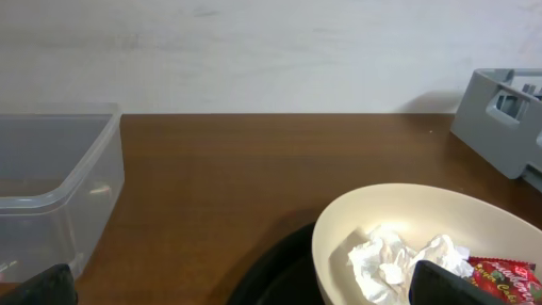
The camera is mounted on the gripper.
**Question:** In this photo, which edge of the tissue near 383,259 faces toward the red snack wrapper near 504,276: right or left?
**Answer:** right

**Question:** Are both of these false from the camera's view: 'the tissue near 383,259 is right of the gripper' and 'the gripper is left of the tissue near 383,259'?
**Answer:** no

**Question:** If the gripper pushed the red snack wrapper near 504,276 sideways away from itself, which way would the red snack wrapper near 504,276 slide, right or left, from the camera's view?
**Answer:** right

